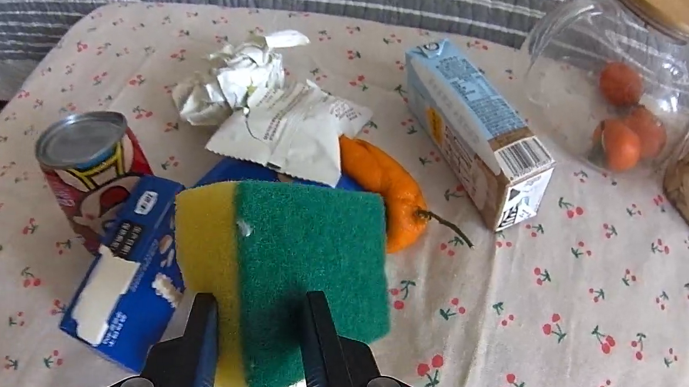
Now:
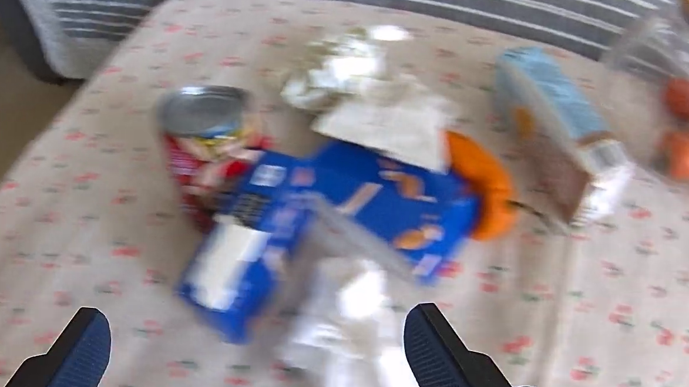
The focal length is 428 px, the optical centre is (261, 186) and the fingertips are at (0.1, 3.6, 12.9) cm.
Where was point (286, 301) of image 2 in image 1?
[174, 328]
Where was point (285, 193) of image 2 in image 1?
[163, 220]
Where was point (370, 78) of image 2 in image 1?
[264, 89]
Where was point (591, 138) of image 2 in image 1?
[506, 136]
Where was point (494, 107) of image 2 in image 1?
[407, 109]
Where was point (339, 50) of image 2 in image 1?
[231, 62]
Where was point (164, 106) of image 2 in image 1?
[41, 139]
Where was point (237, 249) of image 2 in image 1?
[119, 282]
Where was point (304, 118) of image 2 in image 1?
[203, 136]
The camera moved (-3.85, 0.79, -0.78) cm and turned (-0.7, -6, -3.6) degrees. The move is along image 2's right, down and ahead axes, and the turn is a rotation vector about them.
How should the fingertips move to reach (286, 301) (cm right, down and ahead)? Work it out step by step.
In image 1: (174, 328)
Lens distortion: small
With the camera's turn undone = (174, 328) rotated by (0.7, 6, 3.6) degrees = (212, 316)
Shift in x = 212 − 286 = -74 px
Pixels from centre = 212 − 261 = -49 px
Depth = (focal length × move right − pixels from centre × move ahead) / shift = (428 × (-3.85) − (-49) × (-0.78)) / (-74) = (-1647.8 − 38.22) / (-74) = -1686.02 / (-74) = 22.8 cm
Right of the camera ≈ 1.4 cm
Down from the camera ≈ 6.3 cm
Offset = (right, down, depth) − fingertips = (1.4, 6.3, 22.8) − (0.1, 3.6, 12.9) = (1.3, 2.7, 9.9) cm
Between the fingers? no
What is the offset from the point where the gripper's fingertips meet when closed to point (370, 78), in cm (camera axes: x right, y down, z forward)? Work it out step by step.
In image 1: (264, 89)
Lens distortion: too large to triangulate
Depth by eye ≈ 27.9 cm
Right of the camera ≈ 7.5 cm
Down from the camera ≈ -7.3 cm
Offset = (right, down, depth) − fingertips = (7.5, -7.3, 27.9) − (0.1, 3.6, 12.9) = (7.4, -10.9, 15.0) cm
Between the fingers? no
